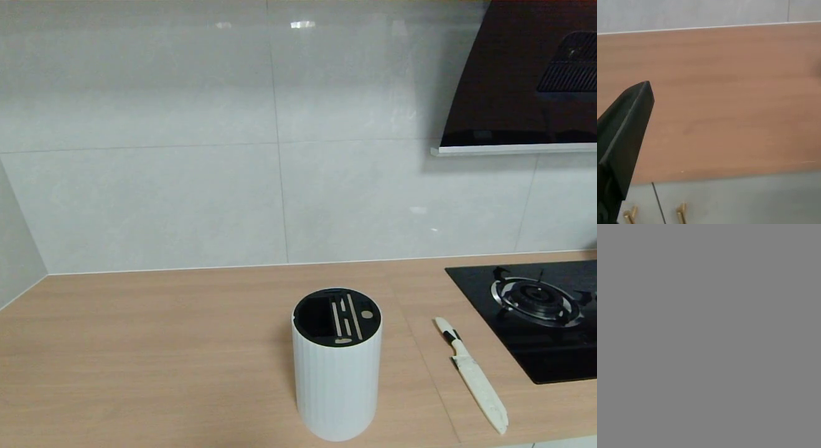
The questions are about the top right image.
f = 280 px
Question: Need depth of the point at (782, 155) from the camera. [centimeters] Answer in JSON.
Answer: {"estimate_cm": 40}

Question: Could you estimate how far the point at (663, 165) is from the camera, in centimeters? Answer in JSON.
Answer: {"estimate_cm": 41}

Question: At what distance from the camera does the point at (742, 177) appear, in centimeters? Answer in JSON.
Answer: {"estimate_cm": 39}

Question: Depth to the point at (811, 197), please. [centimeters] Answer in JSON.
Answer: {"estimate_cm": 43}

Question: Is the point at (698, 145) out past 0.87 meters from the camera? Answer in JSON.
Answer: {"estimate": false}

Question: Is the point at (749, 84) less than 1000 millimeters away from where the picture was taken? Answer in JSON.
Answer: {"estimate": true}

